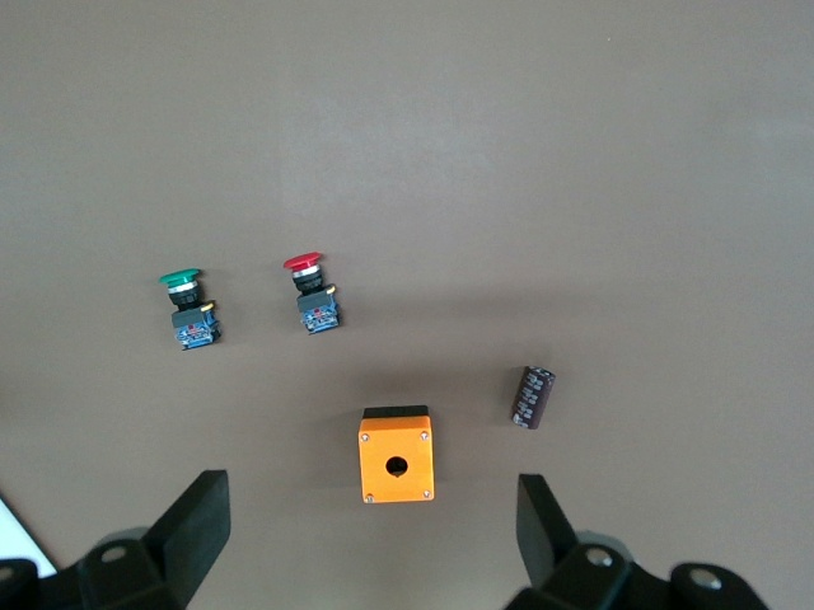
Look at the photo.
[request] Give me the range from the camera to the red cap at x=303, y=261. In inches, please.
[reply] 19.0 inches
[request] What is the current distance between the fingertips and the orange box at x=394, y=432 (inches)?
[reply] 13.0 inches
[request] Give the lateral move that would center the gripper on the red cap at x=303, y=261. In inches, please.
[reply] left: 3.6 inches
[request] How much up or down, in tool terms, separates the jaws' aim from the red cap at x=303, y=261 (inches)?
[reply] up: 2.6 inches
